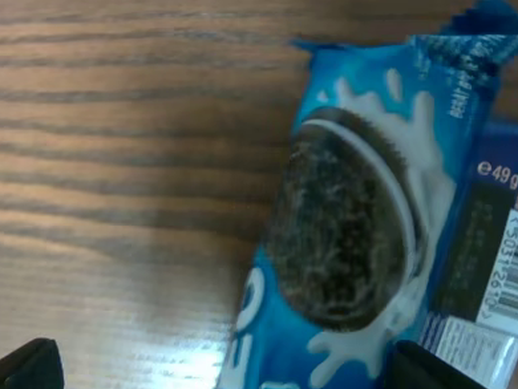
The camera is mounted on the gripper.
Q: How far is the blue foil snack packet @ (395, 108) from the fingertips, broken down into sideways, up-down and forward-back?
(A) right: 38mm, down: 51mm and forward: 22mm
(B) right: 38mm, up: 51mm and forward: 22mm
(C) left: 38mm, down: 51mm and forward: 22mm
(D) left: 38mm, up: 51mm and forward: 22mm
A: B
